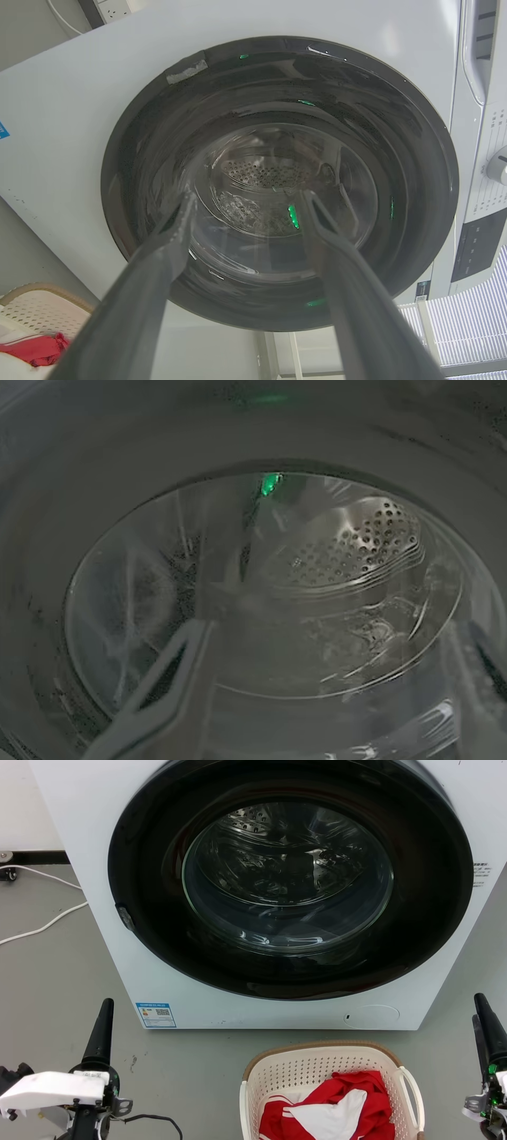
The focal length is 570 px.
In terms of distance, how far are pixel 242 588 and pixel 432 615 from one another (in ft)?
0.483

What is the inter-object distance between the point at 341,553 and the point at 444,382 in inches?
7.02

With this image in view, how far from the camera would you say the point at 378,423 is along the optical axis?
259mm

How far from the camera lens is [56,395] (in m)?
0.258

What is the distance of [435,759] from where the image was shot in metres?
0.439

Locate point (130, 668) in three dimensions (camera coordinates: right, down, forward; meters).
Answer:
(-0.091, 0.073, 0.432)

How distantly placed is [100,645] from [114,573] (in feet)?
0.232

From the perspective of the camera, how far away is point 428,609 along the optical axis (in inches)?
16.76

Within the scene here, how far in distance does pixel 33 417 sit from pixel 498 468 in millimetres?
215

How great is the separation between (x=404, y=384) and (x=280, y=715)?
0.326 m

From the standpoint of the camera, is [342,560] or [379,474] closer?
[379,474]

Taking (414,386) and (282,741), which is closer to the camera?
(414,386)

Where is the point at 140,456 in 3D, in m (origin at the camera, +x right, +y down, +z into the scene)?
(-0.054, -0.054, 0.283)

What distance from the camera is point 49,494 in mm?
300

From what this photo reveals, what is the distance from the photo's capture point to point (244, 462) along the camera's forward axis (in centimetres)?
28.5

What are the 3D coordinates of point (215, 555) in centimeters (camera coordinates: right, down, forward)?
(-2.6, -0.9, 39.2)

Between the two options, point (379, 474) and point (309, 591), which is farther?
point (309, 591)

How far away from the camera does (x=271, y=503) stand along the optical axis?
0.364 metres

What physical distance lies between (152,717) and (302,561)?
12.83 inches

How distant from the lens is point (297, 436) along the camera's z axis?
0.888ft

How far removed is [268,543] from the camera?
0.397 m
